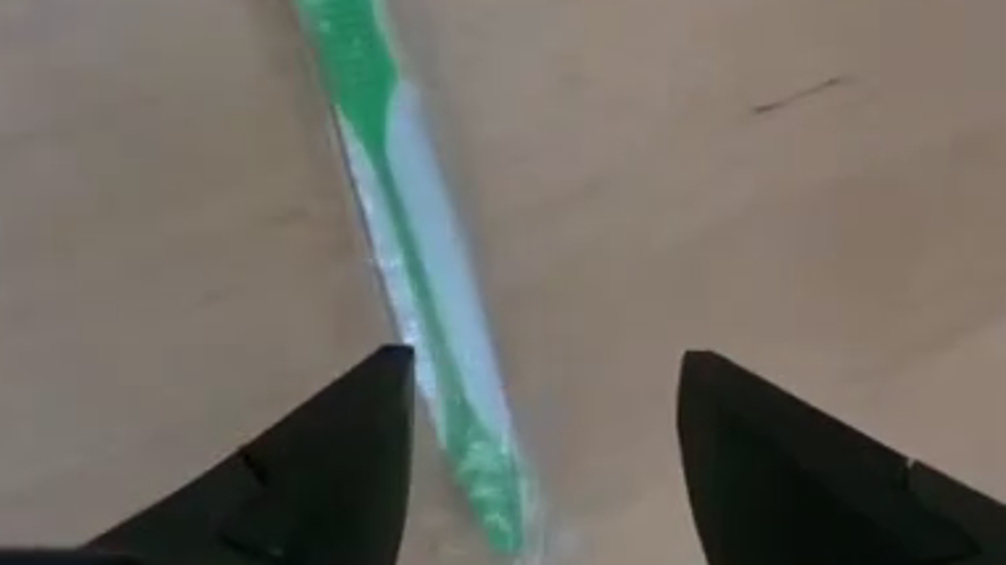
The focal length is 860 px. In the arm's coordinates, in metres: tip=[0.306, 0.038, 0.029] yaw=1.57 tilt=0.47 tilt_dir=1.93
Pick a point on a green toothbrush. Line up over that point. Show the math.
Green toothbrush: pixel (376, 149)
Going straight down, the gripper lands at: (447, 323)
Error right in the image ~ -0.011 m
Error up in the image ~ 0.028 m
Image right, in the arm's axes = (cos(yaw), sin(yaw)) = (cos(1.57), sin(1.57)) = (0.001, 1.000)
Image up, in the arm's axes = (-sin(yaw), cos(yaw)) = (-1.000, 0.001)
Move = error right * image right + error up * image up = -0.011 * (0.001, 1.000) + 0.028 * (-1.000, 0.001) = (-0.028, -0.011) m
Target = tip + move = (0.306, 0.038) + (-0.028, -0.011) = (0.278, 0.027) m
Length of the move = sqrt((-0.028)**2 + (-0.011)**2) = 0.030 m
Lined up before the move (within 0.02 m)? 0.030 >= 0.02, so no
